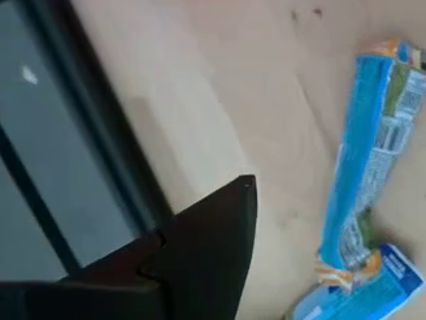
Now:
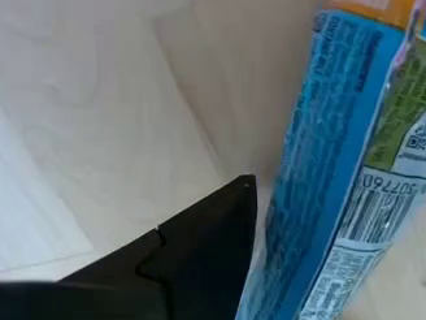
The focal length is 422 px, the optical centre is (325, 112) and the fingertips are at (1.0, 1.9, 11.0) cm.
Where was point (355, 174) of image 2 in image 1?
[379, 118]
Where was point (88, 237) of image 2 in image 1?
[248, 162]
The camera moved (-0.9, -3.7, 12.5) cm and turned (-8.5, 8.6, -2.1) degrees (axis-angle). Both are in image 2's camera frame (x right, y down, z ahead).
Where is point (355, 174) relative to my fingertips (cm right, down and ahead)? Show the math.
Match in image 1: (379, 118)
Lens distortion: small
With the camera's turn undone = (379, 118) rotated by (8.5, -8.6, 2.1) degrees = (316, 56)
Disparity in y = 56 - 174 = -118 px
Pixels from centre = 56 - 112 = -56 px
Depth = (focal length * move down - pixels from centre * move ahead) / disparity = (422 * (-3.7) - (-56) * 12.5) / (-118) = (-1561.4 - (-700)) / (-118) = -861.4 / (-118) = 7.3 cm
Right of the camera = (x - centre x) * depth / focal length = (355 - 325) * 7.3 / 422 = 0.5 cm
Down from the camera = (y - centre y) * depth / focal length = (174 - 112) * 7.3 / 422 = 1.1 cm
From the fingertips = (right, down, depth) - fingertips = (0.5, 1.1, 7.3) - (1.0, 1.9, 11.0) = (-0.5, -0.8, -3.7) cm
Between the fingers? no
